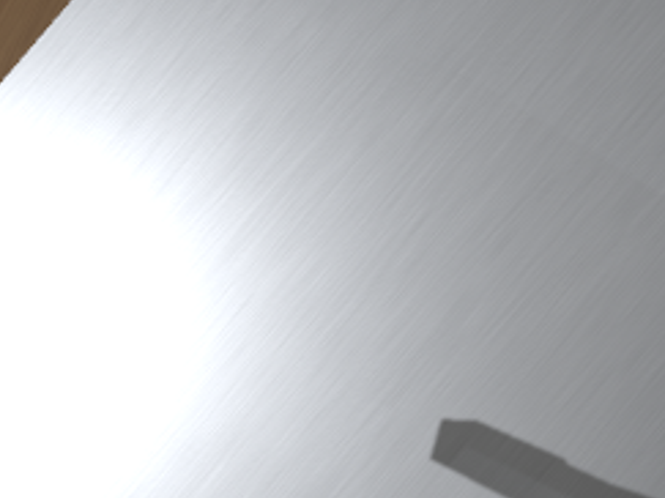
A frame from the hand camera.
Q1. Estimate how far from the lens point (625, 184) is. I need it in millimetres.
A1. 196

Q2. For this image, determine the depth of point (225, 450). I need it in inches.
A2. 8.1

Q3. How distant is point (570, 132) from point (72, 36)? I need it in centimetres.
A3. 12.9

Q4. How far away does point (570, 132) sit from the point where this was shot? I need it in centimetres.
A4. 19.7

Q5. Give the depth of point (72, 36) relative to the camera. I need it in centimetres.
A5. 21.0

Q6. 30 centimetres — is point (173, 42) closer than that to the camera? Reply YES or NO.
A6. YES

